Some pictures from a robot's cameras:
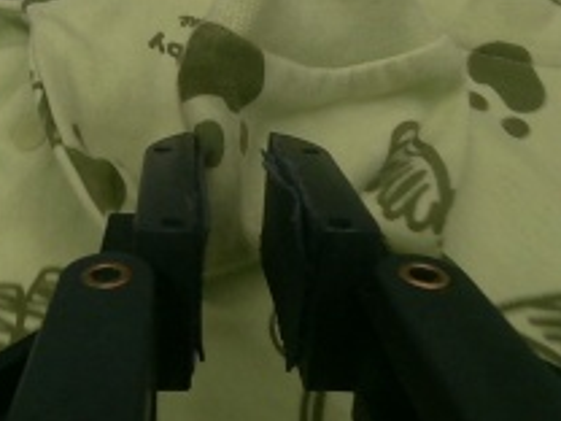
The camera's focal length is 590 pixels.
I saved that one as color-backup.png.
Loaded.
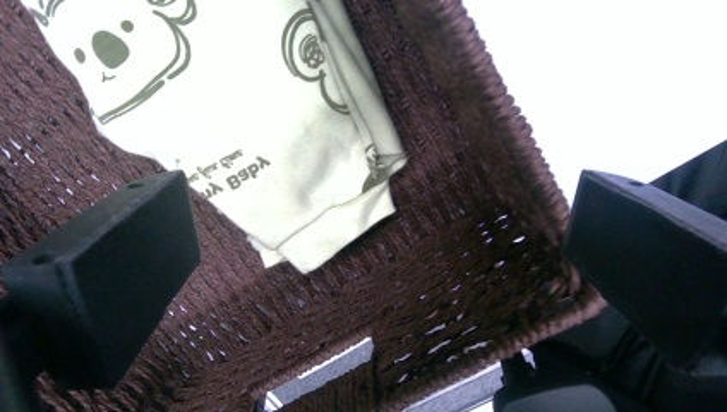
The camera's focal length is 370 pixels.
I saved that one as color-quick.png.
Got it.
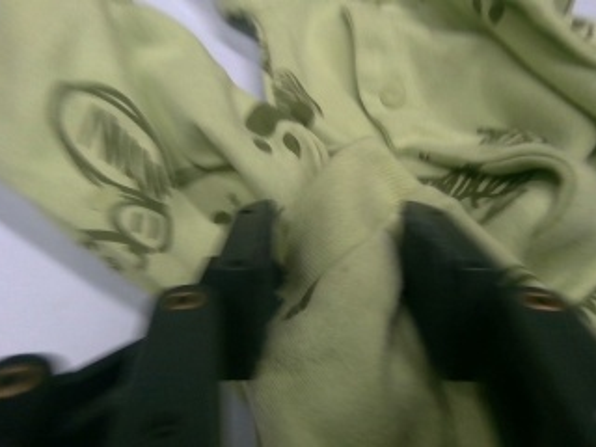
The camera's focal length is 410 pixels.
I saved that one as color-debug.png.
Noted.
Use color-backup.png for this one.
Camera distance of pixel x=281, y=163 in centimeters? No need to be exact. ~10 centimeters
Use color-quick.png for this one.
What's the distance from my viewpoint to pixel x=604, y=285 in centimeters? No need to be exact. ~8 centimeters
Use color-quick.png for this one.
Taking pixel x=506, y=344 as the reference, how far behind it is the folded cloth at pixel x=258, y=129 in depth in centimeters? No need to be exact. ~5 centimeters
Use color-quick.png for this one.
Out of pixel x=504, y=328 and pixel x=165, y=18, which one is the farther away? pixel x=165, y=18
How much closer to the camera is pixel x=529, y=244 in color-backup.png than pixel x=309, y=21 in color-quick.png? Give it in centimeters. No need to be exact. 3 centimeters
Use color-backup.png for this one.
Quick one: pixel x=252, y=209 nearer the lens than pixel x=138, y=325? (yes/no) no
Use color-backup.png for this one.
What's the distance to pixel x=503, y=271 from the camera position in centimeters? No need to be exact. ~14 centimeters
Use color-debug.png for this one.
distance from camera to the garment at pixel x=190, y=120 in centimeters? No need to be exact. ~11 centimeters
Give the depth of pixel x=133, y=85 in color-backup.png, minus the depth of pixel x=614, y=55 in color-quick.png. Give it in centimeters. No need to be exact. -9 centimeters
